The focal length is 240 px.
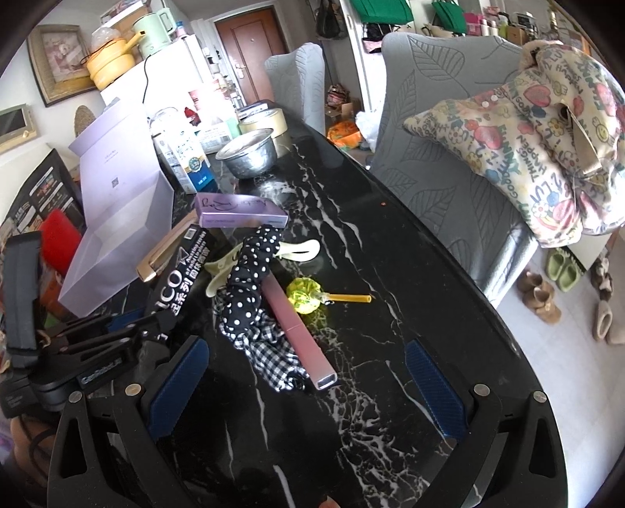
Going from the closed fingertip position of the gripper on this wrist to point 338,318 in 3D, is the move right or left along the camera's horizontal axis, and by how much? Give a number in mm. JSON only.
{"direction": "right", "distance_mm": 22}

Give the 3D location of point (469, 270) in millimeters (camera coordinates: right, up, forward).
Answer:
(248, -6, 308)

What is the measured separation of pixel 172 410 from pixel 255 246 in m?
0.134

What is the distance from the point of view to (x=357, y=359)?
153mm

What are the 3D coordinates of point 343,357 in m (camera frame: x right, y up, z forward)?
(0.025, -0.062, 0.156)

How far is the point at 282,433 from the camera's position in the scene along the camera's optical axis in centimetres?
13.1

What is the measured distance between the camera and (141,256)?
263 mm

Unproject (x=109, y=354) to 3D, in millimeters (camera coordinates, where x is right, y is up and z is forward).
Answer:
(-121, -53, 103)

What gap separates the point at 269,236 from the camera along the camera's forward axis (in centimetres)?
19.1

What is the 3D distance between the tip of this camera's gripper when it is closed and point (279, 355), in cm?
3.2

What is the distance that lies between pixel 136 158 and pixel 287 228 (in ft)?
1.327

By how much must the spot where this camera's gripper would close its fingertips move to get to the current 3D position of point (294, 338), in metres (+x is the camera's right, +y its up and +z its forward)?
(-0.009, -0.007, 0.014)

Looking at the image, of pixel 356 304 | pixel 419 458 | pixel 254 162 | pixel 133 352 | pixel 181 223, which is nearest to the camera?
pixel 419 458

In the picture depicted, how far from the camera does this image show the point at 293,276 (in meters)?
0.212

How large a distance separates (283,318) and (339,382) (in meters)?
0.057

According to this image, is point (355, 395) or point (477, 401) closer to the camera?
point (477, 401)

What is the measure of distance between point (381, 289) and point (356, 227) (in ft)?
0.247

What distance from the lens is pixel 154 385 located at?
66 mm

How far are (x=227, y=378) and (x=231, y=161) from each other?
28.6 cm

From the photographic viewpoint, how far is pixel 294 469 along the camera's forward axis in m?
0.113

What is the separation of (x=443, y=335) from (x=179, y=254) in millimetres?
230

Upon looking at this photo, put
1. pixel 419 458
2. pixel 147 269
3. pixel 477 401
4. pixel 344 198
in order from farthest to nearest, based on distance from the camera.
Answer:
1. pixel 344 198
2. pixel 147 269
3. pixel 419 458
4. pixel 477 401

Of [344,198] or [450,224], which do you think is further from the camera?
[450,224]

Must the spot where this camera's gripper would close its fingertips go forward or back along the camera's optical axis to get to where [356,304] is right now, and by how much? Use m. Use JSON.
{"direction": "forward", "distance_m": 0.051}

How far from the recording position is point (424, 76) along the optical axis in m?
0.294

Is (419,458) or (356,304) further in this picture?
(356,304)

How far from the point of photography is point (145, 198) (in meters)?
0.403
